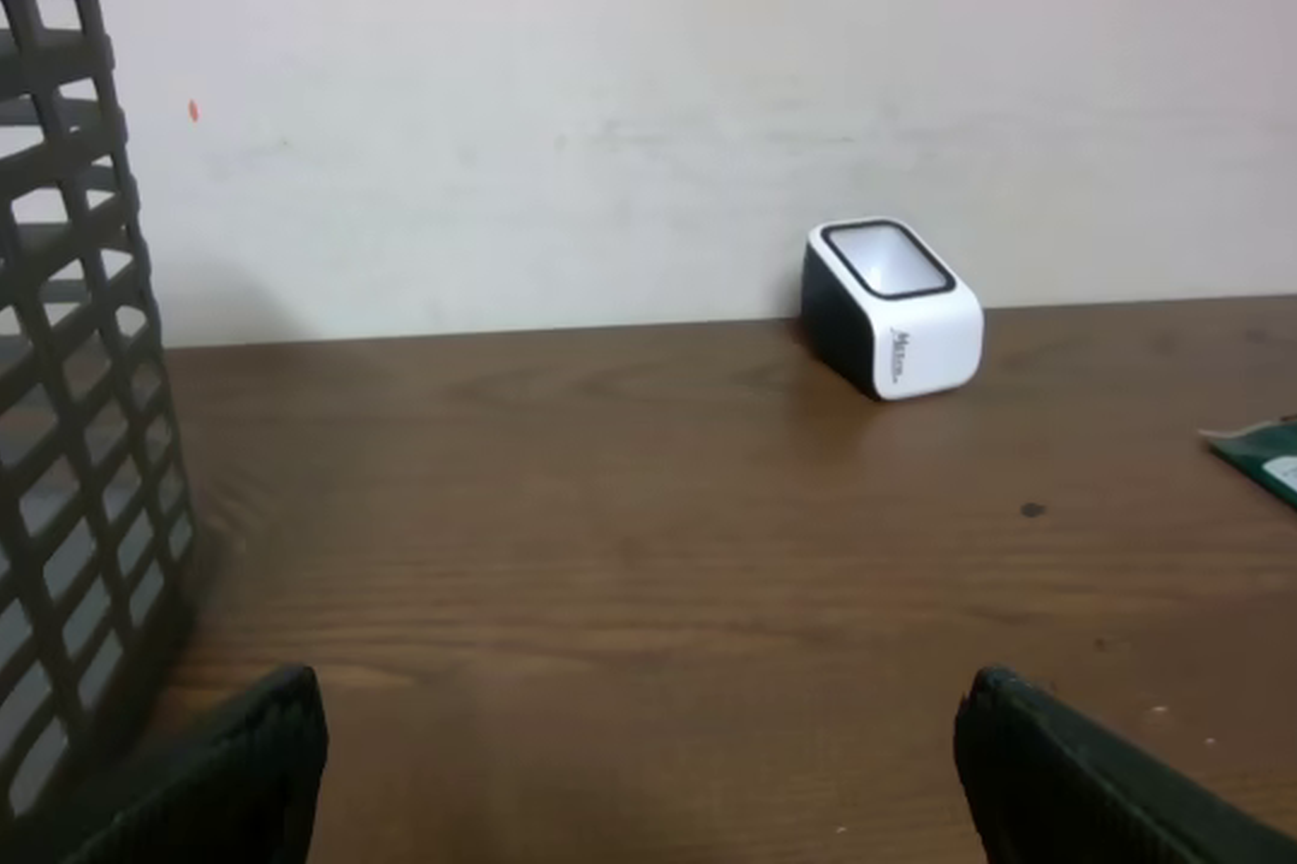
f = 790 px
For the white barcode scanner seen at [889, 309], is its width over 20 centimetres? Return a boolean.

false

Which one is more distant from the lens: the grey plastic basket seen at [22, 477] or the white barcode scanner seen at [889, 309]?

the white barcode scanner

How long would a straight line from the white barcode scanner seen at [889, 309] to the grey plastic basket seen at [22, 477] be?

44.1 centimetres

